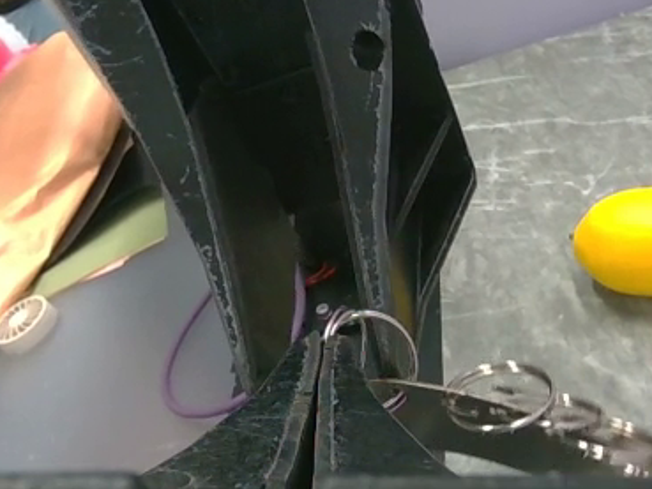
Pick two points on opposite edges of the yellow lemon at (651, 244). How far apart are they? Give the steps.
Real size ≈ 6.6 cm
Edges: (651, 188), (651, 297)
Apparent size = 297 − 188 = 109 px
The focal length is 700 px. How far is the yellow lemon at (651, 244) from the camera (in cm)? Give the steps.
Distance = focal length × real size / apparent size = 700 × 6.6 / 109 = 42.4 cm
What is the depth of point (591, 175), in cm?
54.5
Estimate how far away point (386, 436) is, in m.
0.089
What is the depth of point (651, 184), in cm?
51.1
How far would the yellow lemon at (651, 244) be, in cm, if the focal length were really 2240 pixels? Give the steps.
Distance = focal length × real size / apparent size = 2240 × 6.6 / 109 = 135.6 cm
